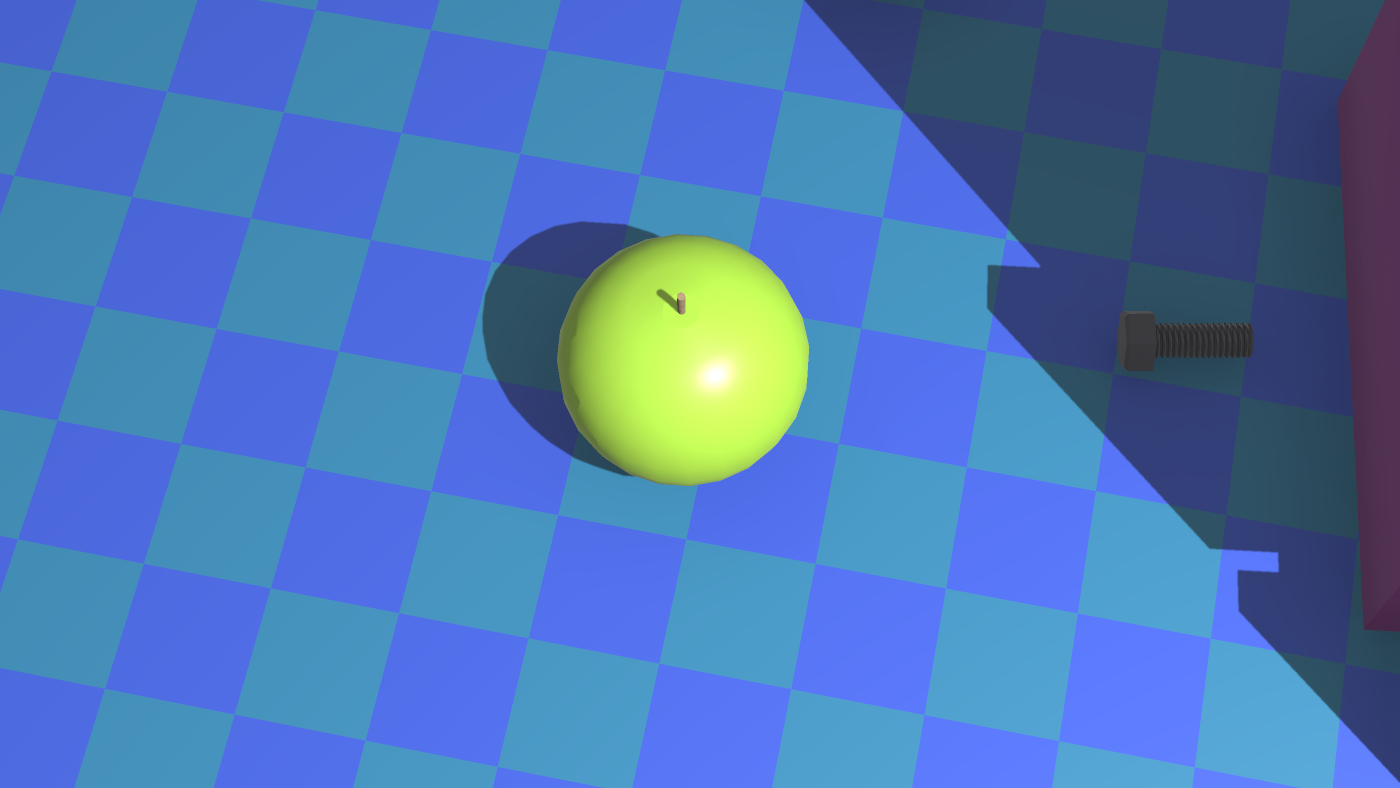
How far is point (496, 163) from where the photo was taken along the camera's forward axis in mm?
822

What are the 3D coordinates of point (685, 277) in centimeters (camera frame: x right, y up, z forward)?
(-0.4, 3.5, 72.5)

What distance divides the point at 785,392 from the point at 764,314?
25mm

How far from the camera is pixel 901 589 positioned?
761 millimetres

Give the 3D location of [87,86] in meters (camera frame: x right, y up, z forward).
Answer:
(-0.215, 0.108, 0.836)

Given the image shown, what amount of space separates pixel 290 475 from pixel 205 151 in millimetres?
126

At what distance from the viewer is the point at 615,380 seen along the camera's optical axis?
72.0 centimetres

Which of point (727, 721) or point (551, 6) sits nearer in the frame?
point (727, 721)

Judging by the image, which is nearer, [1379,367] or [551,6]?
[1379,367]

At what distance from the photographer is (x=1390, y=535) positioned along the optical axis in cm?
72.8

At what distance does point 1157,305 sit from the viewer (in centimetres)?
79.9

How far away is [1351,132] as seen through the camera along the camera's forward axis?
2.644ft

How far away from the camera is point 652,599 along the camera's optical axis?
0.76 metres

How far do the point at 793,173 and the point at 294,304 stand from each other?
175mm

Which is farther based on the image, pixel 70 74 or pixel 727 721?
pixel 70 74

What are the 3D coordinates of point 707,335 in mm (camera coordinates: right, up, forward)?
(2, 18, 717)

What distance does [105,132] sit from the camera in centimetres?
82.8

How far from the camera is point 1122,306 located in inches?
31.46

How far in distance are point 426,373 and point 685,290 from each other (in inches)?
4.47

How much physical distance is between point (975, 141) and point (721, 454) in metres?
0.17

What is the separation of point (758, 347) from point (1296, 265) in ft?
0.67
